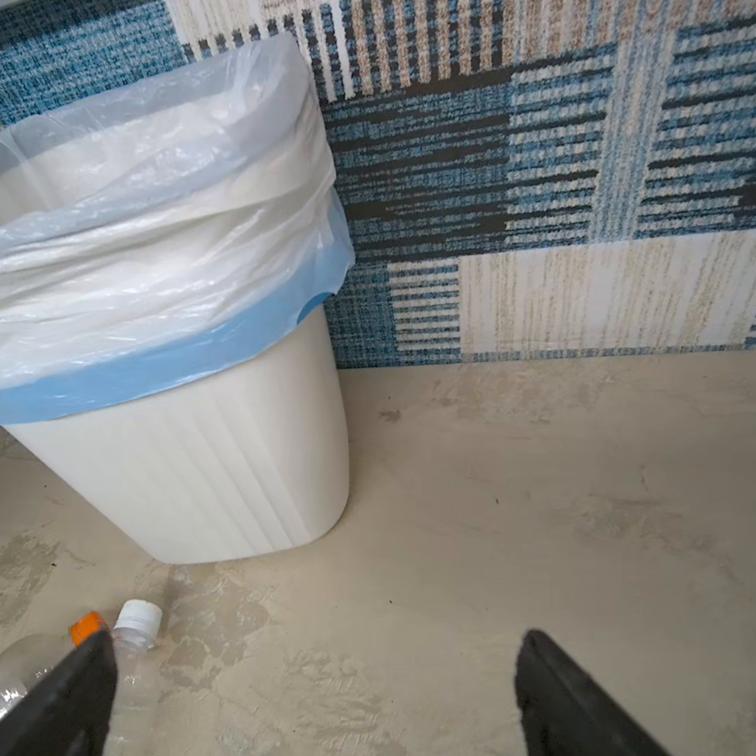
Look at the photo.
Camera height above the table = 35 centimeters
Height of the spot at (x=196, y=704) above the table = 0 centimeters
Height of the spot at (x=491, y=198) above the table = 15 centimeters
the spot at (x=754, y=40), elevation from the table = 23 centimeters
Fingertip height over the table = 25 centimeters
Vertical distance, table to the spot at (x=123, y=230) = 29 centimeters
